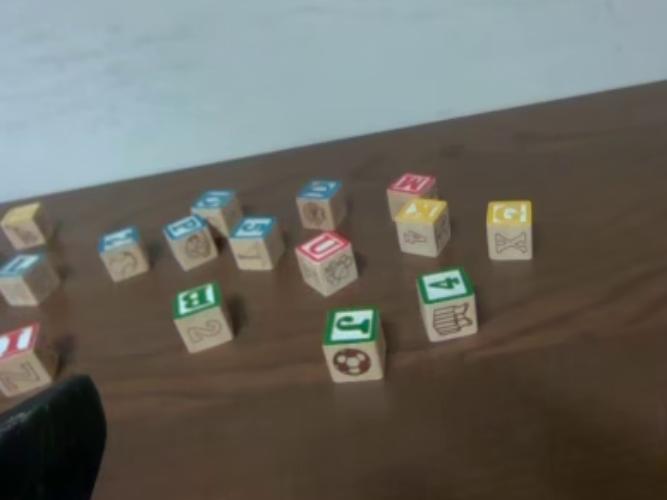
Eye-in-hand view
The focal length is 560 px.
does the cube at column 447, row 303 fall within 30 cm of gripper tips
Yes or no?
Yes.
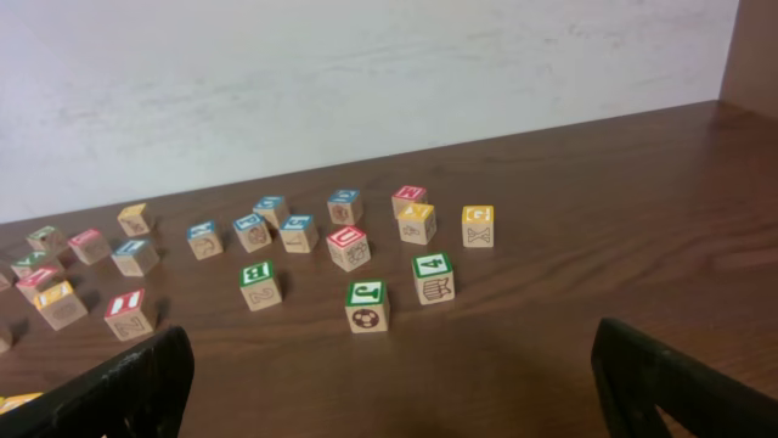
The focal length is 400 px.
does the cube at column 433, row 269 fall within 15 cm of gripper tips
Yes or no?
No.
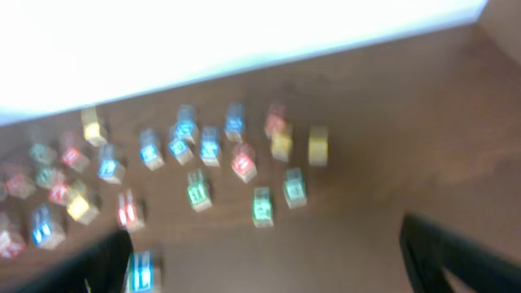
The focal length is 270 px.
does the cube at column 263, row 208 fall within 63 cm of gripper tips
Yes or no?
Yes.
